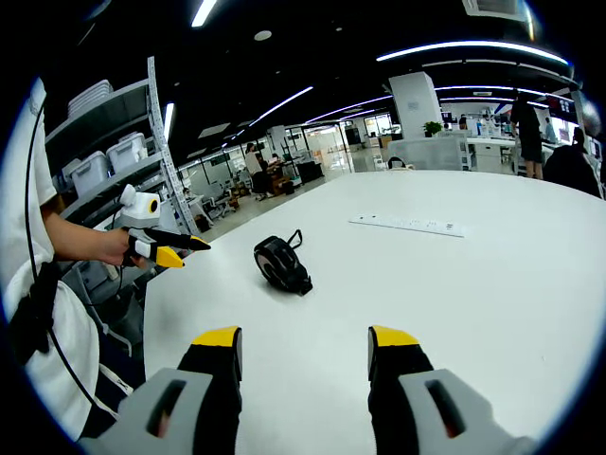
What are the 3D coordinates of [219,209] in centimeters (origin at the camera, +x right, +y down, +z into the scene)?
(-206.6, -56.4, 438.5)

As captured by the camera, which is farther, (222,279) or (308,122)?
(308,122)

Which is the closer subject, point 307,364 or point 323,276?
point 307,364

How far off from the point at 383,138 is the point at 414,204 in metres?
5.340

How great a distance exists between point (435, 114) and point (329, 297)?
5.373 m

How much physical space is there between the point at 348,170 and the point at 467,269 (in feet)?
16.620

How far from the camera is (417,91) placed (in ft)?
11.432

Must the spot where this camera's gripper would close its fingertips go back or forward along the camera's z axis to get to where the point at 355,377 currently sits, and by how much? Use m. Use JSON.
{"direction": "forward", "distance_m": 0.037}

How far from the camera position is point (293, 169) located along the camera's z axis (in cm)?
488.6

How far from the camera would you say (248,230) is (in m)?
0.691

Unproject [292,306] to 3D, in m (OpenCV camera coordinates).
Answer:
(-0.023, 0.111, 0.292)

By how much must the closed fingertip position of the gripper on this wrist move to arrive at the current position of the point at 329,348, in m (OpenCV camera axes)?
(0.023, 0.072, 0.082)

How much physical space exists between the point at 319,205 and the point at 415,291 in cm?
52.5

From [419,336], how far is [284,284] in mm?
218

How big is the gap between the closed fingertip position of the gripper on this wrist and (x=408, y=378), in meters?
0.082

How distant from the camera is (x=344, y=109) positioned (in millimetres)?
4713

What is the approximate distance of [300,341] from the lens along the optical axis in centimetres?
22.7

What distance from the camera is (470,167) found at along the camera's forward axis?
198.0 cm

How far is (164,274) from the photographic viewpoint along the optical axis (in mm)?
558

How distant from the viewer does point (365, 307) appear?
9.82 inches

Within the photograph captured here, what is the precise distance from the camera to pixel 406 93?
3.683 metres

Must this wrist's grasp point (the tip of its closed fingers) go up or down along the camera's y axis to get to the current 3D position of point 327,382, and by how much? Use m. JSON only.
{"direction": "down", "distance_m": 0.092}

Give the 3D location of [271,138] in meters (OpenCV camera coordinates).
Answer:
(-0.981, -2.607, 5.014)

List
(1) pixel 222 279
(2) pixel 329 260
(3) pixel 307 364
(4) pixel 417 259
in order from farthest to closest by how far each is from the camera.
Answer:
(1) pixel 222 279 > (2) pixel 329 260 > (4) pixel 417 259 > (3) pixel 307 364

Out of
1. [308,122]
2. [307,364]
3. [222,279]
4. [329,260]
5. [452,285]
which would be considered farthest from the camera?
[308,122]

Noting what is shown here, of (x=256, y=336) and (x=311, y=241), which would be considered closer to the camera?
(x=256, y=336)

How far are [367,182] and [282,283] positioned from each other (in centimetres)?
68.7
